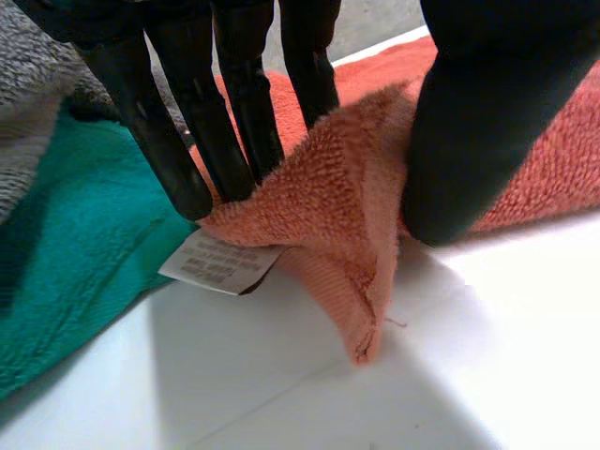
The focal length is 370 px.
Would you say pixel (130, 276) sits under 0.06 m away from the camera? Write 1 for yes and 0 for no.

0

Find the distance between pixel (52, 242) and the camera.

15.7 cm

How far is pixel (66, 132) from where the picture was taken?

20.1 cm

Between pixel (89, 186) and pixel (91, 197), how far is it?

0.9 cm

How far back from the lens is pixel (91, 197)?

17.6 cm

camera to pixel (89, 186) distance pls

18.1 cm

